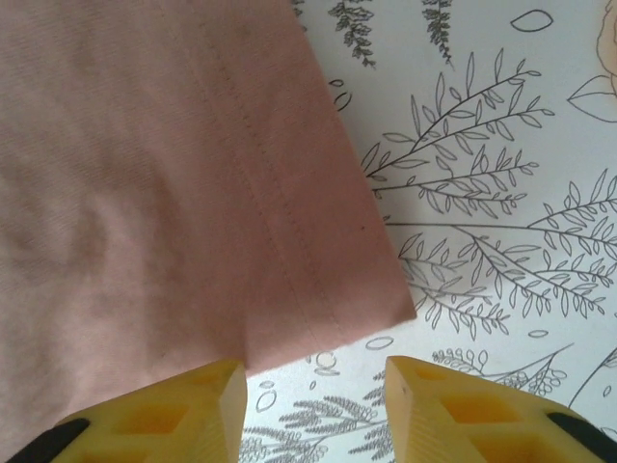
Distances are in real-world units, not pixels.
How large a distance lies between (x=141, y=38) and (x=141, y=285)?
0.197 feet

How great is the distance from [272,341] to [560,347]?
0.284 feet

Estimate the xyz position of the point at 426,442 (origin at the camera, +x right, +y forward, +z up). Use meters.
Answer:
(0.020, 0.064, -0.036)

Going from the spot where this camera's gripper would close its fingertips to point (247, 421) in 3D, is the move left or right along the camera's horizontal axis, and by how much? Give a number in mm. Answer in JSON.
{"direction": "left", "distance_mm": 21}

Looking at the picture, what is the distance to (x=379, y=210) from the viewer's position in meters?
0.098

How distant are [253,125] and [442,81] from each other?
46 mm

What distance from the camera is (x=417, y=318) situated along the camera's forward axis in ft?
0.354

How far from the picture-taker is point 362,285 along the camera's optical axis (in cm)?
9.8

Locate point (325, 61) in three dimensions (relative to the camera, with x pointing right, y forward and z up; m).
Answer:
(0.003, 0.087, 0.039)

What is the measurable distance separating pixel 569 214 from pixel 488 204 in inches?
0.89

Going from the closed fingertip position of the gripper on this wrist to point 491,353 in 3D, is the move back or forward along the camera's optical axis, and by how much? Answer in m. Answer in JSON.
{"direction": "forward", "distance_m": 0.019}

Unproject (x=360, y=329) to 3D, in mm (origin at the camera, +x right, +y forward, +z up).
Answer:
(13, 103, -27)

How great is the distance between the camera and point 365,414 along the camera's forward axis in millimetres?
118

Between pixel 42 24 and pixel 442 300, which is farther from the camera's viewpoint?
pixel 442 300

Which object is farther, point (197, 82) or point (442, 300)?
point (442, 300)

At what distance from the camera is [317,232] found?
95mm

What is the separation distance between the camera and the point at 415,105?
0.090 meters

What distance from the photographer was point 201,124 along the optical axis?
89mm

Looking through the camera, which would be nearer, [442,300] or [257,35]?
[257,35]

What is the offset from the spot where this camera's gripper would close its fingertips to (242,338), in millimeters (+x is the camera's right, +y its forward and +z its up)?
(-20, 8, 7)

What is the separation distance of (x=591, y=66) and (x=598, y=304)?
66 millimetres

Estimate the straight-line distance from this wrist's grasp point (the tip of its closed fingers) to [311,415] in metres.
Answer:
0.033

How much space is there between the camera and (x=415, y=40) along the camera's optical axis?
0.086m

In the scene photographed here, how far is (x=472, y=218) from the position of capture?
0.099 m
